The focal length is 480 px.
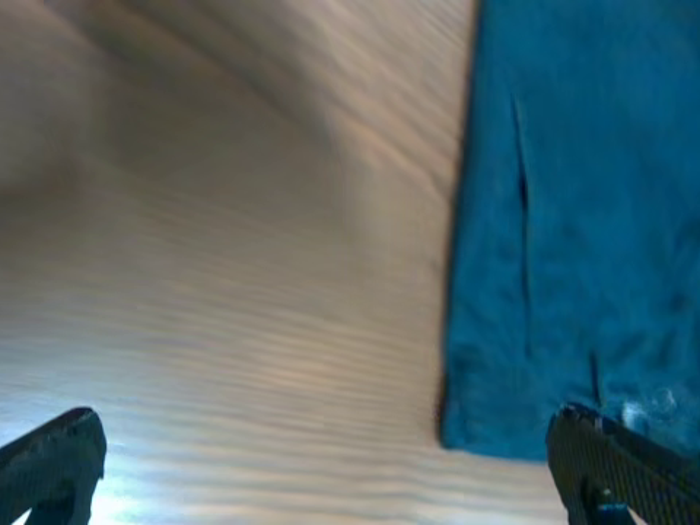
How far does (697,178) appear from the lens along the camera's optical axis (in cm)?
43.8

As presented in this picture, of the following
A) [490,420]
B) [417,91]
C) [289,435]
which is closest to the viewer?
[289,435]

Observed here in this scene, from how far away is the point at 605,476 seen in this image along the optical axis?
79 mm

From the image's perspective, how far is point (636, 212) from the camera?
378 mm

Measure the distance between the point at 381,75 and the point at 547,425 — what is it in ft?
0.80

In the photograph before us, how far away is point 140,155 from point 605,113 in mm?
330

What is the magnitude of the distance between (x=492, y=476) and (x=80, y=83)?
293 millimetres

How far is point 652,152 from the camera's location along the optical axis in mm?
395

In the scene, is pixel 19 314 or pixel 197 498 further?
pixel 197 498

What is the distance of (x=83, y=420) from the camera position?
85 mm

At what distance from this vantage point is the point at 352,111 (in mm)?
226

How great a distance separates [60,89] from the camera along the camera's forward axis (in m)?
0.16

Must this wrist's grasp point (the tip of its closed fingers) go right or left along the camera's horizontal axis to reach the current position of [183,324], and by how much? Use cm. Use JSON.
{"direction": "left", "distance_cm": 5.9}

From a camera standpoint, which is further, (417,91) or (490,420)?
(490,420)

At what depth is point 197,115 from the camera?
0.18m

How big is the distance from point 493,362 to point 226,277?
0.572 ft

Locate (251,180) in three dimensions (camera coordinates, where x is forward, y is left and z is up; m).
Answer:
(0.197, 0.041, 0.035)

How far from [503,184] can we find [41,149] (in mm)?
238

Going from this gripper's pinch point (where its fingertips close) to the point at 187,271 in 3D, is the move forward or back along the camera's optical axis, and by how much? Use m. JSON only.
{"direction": "forward", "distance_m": 0.087}

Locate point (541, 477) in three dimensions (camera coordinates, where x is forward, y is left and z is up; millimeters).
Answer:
(318, -127, -143)

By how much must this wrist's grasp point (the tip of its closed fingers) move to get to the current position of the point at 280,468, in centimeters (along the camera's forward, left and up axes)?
(11.1, 2.5, -5.7)

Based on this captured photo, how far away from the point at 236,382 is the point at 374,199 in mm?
108

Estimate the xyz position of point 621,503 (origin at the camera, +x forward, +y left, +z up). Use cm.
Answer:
(7.6, -4.3, -3.8)

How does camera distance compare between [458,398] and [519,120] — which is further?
[519,120]

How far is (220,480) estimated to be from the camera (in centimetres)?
19.0

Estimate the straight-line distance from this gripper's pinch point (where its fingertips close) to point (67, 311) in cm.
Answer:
11.3

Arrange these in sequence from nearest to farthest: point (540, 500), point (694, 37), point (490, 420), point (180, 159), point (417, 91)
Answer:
1. point (180, 159)
2. point (417, 91)
3. point (490, 420)
4. point (540, 500)
5. point (694, 37)
